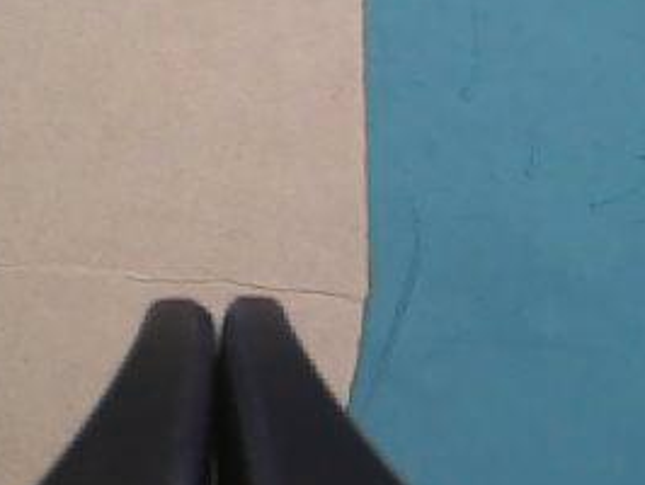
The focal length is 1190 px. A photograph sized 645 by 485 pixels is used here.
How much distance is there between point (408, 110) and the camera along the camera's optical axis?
28.4cm

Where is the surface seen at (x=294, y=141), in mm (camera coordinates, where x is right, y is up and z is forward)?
(-6, 23, 276)

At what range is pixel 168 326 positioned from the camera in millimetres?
111

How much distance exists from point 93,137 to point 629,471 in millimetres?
132

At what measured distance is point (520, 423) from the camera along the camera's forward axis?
0.852 ft

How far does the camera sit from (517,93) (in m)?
0.29

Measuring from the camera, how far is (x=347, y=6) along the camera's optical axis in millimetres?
294

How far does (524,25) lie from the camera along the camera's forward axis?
11.80 inches

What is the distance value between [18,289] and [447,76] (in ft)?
0.37

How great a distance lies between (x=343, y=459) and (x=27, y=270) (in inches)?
6.82

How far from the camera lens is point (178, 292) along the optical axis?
25.7cm

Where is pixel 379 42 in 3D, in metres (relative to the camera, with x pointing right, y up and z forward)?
(0.014, 0.048, 0.290)

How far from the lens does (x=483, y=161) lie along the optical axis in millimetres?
282

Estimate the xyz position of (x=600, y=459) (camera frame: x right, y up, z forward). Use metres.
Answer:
(0.055, -0.043, 0.260)

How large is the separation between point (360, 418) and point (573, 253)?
6.3 cm

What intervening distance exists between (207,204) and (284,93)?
0.114ft

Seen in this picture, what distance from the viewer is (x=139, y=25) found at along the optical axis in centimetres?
28.1

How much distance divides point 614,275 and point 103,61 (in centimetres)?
12.5
